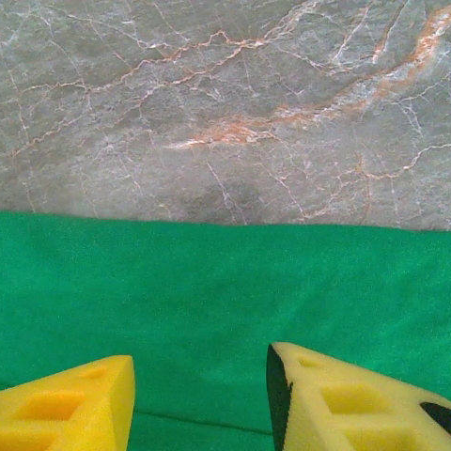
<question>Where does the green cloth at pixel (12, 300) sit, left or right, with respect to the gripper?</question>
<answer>left</answer>
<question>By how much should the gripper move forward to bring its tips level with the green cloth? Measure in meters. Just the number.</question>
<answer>0.039</answer>
